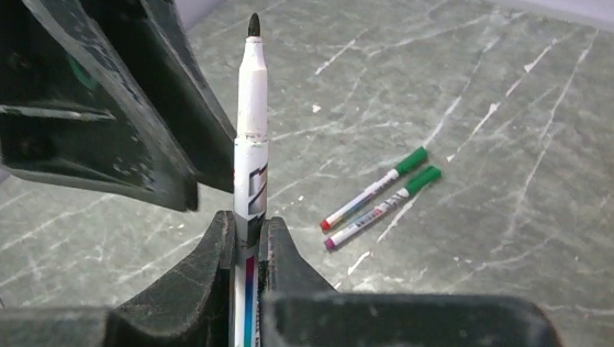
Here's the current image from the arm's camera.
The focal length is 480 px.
Query: Pixel (516, 272) or the uncapped white pen at (250, 125): which one is farther away from the camera? Use a full sentence.
Result: Between the uncapped white pen at (250, 125) and pixel (516, 272), the one that lies farther from the camera is pixel (516, 272).
Query: Pixel (2, 46) or pixel (499, 79): which one is farther away from the camera? Use a full sentence.
Result: Between pixel (499, 79) and pixel (2, 46), the one that lies farther from the camera is pixel (499, 79).
Query: Pixel (188, 25) or pixel (426, 129): which one is farther away from the camera? Use a full sentence.
Result: Between pixel (426, 129) and pixel (188, 25), the one that lies farther from the camera is pixel (188, 25).
Query: Pixel (115, 215) or pixel (43, 135): which one is farther away from the camera? Use a full sentence.
Result: Between pixel (43, 135) and pixel (115, 215), the one that lies farther from the camera is pixel (115, 215).
Query: what is distance between pixel (188, 25) and the uncapped white pen at (250, 125)
Use a full sentence.
Result: distance from pixel (188, 25) to the uncapped white pen at (250, 125) is roughly 75.8 cm
Query: How far from pixel (2, 46) is pixel (426, 129)? Use a full sentence.
Result: The Euclidean distance from pixel (426, 129) to pixel (2, 46) measures 46.3 cm.
Query: how far pixel (115, 215) from pixel (43, 135)
Use a full sentence.
Result: The actual distance between pixel (115, 215) and pixel (43, 135) is close to 45.1 cm.
